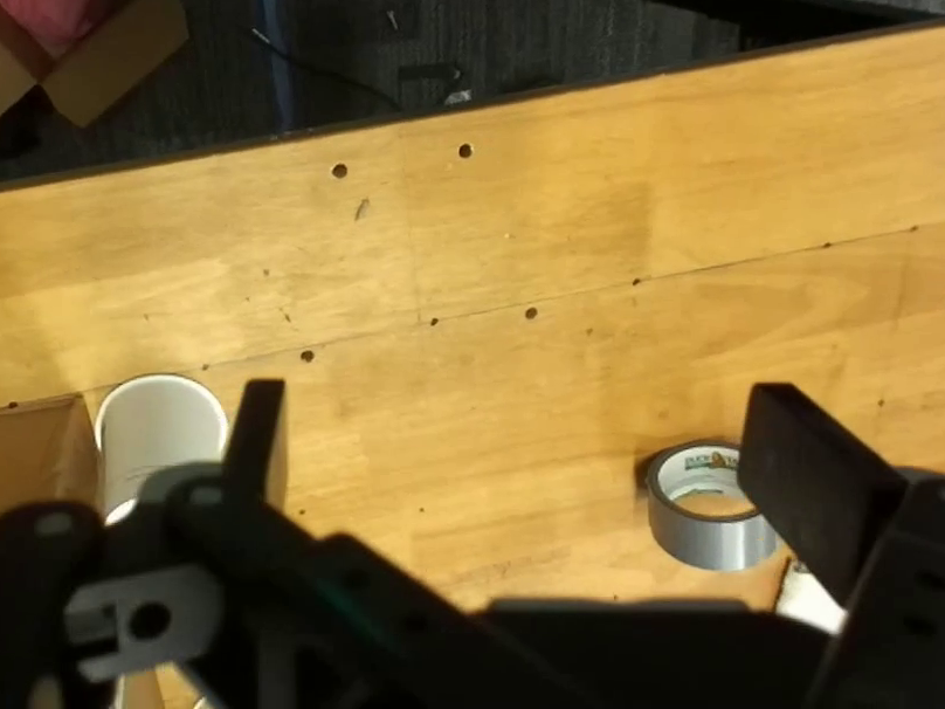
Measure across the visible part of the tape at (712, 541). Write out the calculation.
Actual size ≈ 9.9 cm
Opposite edges: (673, 446), (733, 572)
Size in pixels = sqrt((733 - 673)^2 + (572 - 446)^2) = 140 px
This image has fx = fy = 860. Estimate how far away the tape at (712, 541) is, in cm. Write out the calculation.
Depth = focal length * actual size / size in pixels = 860 * 9.9 / 140 = 60.8 cm
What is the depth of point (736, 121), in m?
0.56
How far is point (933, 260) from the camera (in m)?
0.63
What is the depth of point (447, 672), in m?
0.08
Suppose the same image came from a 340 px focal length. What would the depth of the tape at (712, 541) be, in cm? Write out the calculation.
Depth = focal length * actual size / size in pixels = 340 * 9.9 / 140 = 24.0 cm
